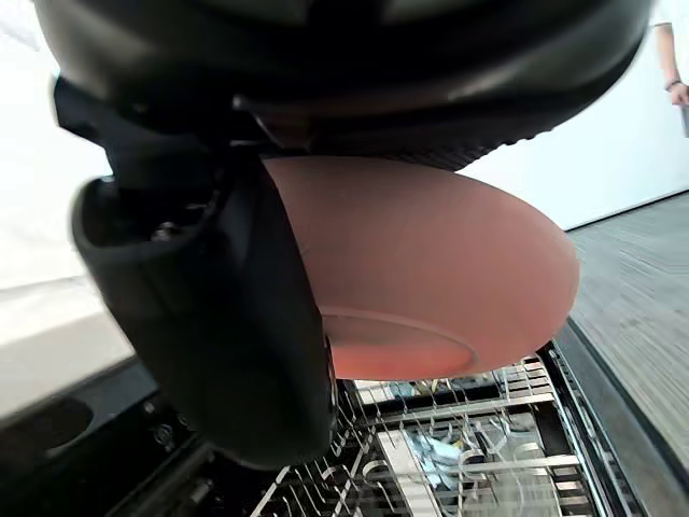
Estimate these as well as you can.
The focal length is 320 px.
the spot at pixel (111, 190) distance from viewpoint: 2.0 inches
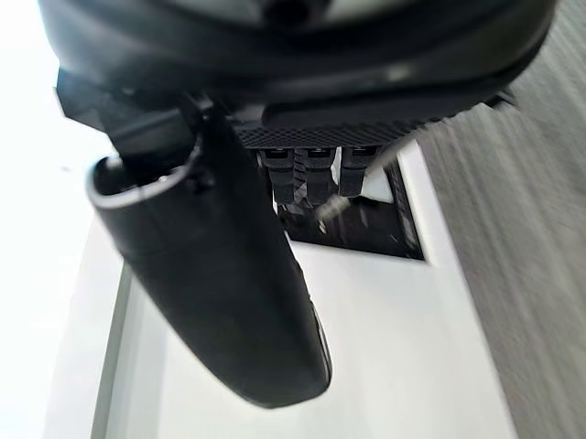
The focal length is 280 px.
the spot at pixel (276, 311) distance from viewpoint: 2.6 inches
